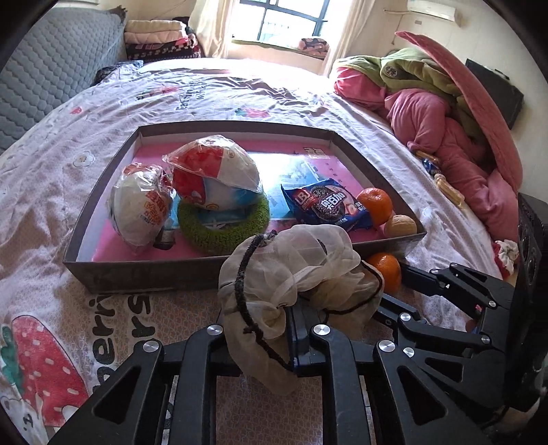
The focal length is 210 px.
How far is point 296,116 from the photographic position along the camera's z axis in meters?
0.41

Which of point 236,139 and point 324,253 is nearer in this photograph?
point 324,253

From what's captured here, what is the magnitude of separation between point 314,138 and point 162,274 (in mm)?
295

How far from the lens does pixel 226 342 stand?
0.08m

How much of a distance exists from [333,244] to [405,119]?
0.69 metres

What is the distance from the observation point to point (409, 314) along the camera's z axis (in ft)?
0.35

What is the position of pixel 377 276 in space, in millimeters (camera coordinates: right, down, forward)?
(69, 27, 123)

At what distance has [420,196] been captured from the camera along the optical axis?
0.948 feet

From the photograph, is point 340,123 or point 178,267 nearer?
point 178,267

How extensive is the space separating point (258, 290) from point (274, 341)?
2.4 centimetres

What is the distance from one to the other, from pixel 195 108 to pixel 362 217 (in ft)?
1.22

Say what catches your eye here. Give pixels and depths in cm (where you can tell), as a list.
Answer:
- bunched mesh bag (295, 270)
- shallow cardboard box (147, 274): 10.9 cm
- bed (51, 178)
- green fuzzy ring (223, 233)

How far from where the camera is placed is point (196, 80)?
486 millimetres

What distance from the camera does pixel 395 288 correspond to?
0.458 ft

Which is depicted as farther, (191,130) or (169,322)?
(191,130)

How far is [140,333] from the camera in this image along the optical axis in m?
0.10

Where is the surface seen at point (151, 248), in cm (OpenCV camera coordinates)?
(-8.9, 1.0, 14.1)

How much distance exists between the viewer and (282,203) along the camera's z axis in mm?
201
